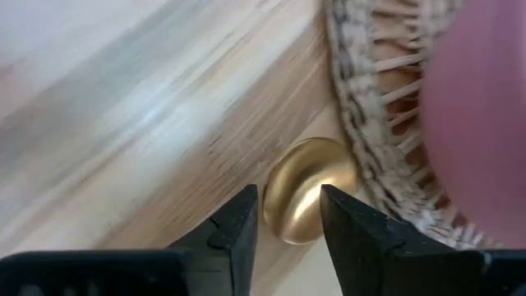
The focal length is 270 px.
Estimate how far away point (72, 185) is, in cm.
10.6
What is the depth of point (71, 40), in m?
0.11
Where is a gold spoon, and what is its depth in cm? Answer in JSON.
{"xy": [315, 164], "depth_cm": 13.0}
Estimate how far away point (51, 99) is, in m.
0.11
